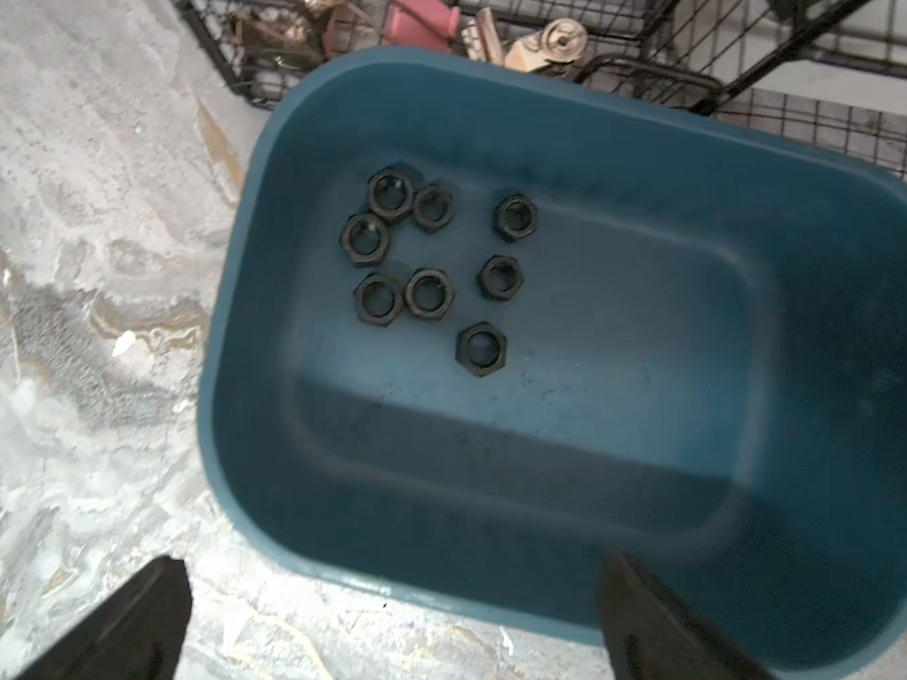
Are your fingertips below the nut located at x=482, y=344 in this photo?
Yes.
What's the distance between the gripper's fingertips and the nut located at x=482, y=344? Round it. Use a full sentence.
The nut located at x=482, y=344 sits 0.13 meters from the gripper's fingertips.
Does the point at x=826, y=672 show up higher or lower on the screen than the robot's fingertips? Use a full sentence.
The point at x=826, y=672 is lower in the image.
